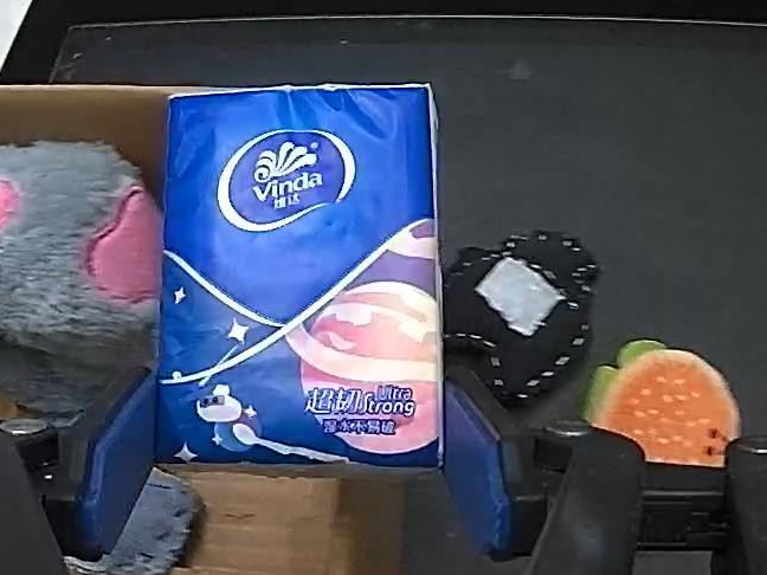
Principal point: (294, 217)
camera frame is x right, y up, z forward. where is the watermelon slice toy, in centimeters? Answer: (11.4, -7.0, 25.5)
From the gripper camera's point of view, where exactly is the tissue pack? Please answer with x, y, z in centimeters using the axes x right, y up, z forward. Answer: (0.0, -2.1, 13.7)
